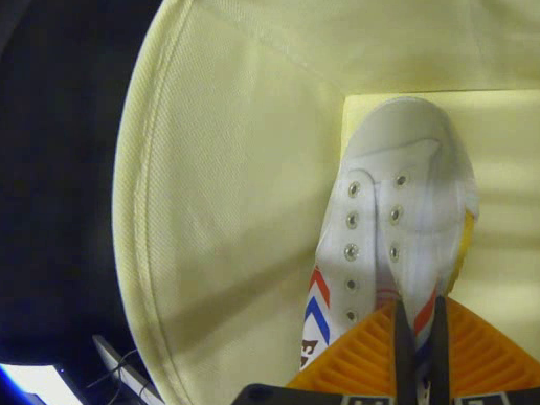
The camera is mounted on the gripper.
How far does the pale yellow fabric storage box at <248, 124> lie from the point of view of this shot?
6.1 inches
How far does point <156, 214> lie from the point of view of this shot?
4.9 inches
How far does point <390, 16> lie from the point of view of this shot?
4.5 inches
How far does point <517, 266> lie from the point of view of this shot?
6.6 inches
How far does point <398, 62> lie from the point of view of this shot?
6.2 inches
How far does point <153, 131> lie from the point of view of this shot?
4.7 inches
